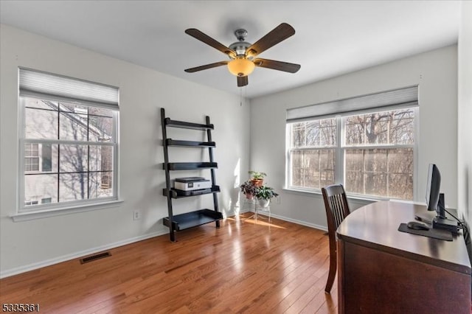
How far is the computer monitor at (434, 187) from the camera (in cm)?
126.8
